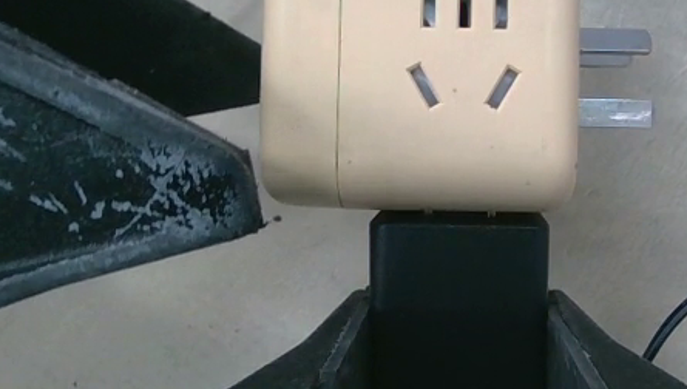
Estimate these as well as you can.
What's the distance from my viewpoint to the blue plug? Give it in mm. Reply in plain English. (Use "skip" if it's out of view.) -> skip
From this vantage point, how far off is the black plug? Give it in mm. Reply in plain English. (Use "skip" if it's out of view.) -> Measured from the camera, the black plug is 123 mm away.
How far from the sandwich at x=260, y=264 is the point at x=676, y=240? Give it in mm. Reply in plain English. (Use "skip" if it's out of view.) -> skip
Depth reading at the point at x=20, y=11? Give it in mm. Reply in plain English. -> The distance from the camera to the point at x=20, y=11 is 173 mm.
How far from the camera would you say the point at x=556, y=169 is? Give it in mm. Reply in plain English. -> The z-distance from the camera to the point at x=556, y=169 is 112 mm.
